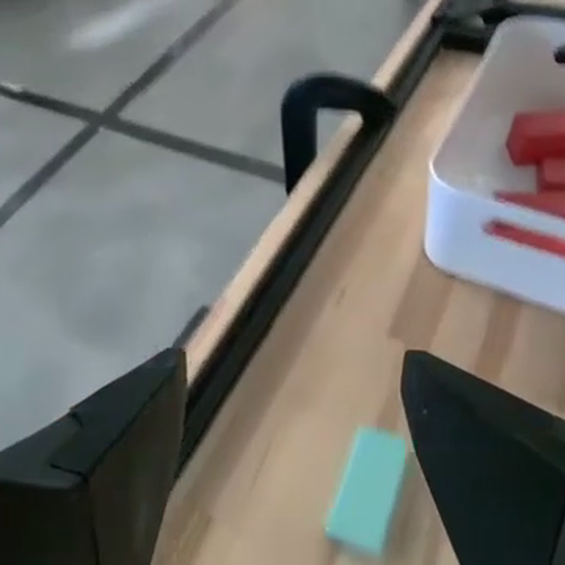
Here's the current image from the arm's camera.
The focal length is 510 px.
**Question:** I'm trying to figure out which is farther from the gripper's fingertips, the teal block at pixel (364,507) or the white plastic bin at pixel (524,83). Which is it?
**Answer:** white plastic bin

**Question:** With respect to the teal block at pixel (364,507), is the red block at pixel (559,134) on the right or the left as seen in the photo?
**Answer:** right

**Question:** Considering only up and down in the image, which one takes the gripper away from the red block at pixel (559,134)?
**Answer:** down

